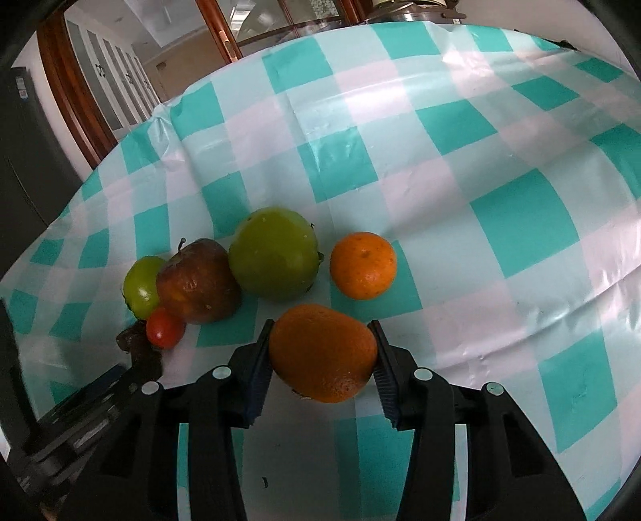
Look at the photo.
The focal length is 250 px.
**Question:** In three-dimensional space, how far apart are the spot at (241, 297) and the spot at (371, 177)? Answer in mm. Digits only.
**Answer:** 141

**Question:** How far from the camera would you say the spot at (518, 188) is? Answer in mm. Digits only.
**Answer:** 111

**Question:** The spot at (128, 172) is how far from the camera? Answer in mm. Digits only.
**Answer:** 213

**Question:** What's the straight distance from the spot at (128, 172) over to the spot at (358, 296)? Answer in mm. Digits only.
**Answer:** 296

